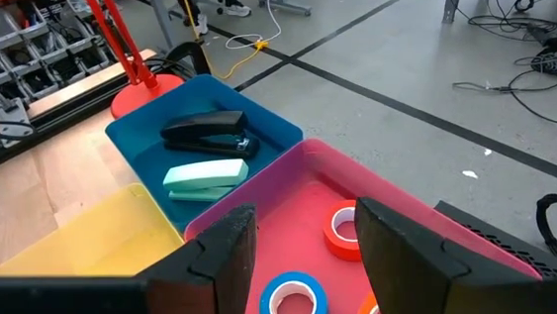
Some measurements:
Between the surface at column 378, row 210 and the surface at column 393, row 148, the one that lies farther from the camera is the surface at column 393, row 148.
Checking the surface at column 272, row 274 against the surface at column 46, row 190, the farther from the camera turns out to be the surface at column 46, row 190.
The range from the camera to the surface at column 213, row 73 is 241 centimeters.
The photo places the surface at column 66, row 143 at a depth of 57 centimeters.
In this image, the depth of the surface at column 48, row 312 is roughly 4 centimeters.
